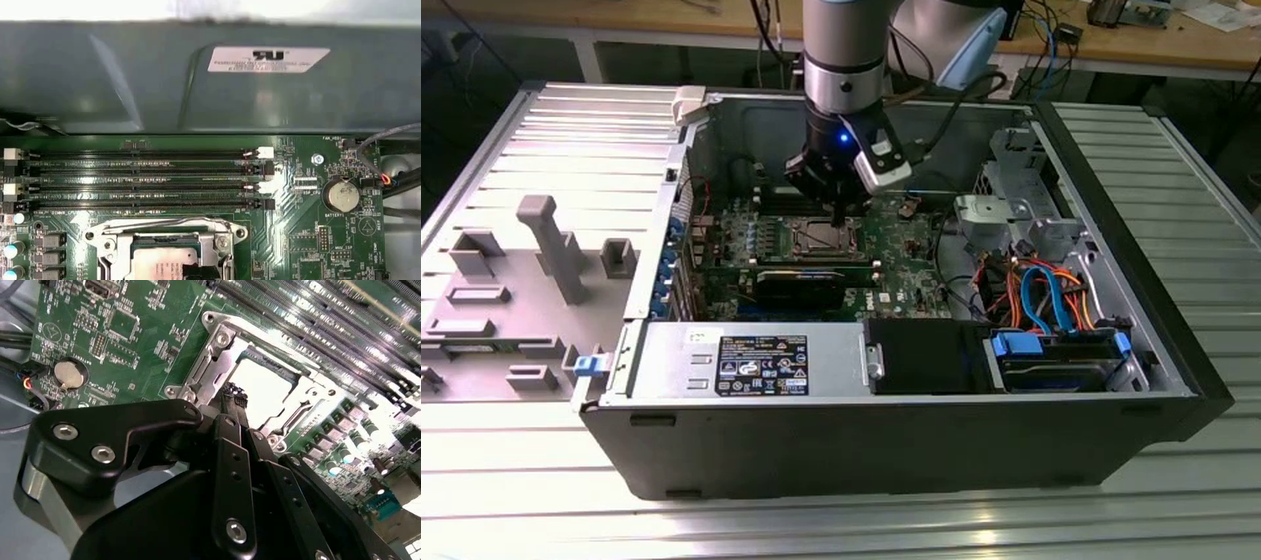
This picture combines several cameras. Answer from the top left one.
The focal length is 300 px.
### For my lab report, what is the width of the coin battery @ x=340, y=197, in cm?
approx. 2.3 centimetres

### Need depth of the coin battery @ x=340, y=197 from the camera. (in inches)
approx. 7.3 inches

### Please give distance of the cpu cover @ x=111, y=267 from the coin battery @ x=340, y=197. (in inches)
approx. 5.8 inches

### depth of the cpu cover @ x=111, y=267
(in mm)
approx. 177 millimetres

